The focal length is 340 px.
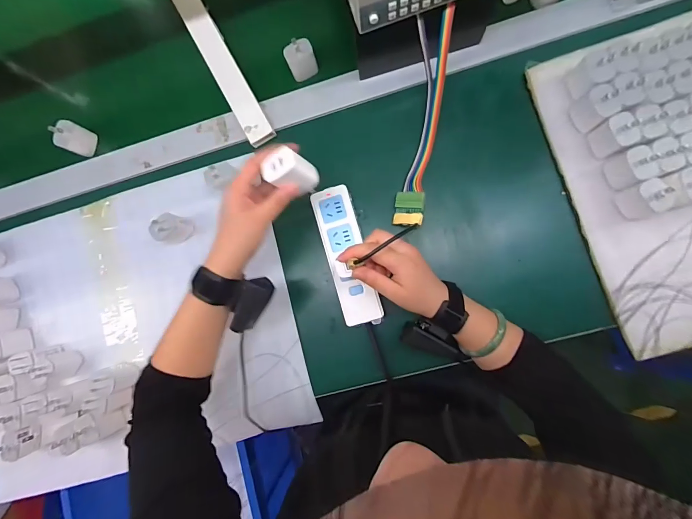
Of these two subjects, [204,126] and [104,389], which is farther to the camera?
[204,126]

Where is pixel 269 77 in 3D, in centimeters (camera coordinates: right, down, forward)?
(-17.1, -40.8, 76.0)

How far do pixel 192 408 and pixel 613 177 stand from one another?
0.605 m

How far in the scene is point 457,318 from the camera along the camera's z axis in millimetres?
401

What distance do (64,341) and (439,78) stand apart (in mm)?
676

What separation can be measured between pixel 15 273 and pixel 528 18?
0.882 metres

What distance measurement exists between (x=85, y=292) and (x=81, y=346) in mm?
84

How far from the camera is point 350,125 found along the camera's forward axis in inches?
18.55

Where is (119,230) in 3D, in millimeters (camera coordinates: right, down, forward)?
(-349, -45, 524)

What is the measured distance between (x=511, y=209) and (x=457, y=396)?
0.930 ft

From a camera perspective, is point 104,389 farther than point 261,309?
Yes

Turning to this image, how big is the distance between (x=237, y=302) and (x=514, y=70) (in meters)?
0.492

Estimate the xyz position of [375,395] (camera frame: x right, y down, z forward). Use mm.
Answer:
(48, 221, 554)

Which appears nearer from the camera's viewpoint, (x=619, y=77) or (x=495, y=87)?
(x=619, y=77)

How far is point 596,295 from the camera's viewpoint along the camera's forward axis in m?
0.445

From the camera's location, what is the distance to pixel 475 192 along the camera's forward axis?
48.1cm

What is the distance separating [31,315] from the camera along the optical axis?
54.0 centimetres

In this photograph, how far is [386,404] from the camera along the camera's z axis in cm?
54.5

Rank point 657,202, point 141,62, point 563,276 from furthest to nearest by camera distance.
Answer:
point 141,62, point 563,276, point 657,202

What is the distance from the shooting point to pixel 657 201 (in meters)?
0.389

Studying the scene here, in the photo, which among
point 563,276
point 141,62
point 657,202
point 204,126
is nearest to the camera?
point 657,202

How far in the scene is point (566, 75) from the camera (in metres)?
0.450

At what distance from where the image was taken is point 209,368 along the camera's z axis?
429 millimetres
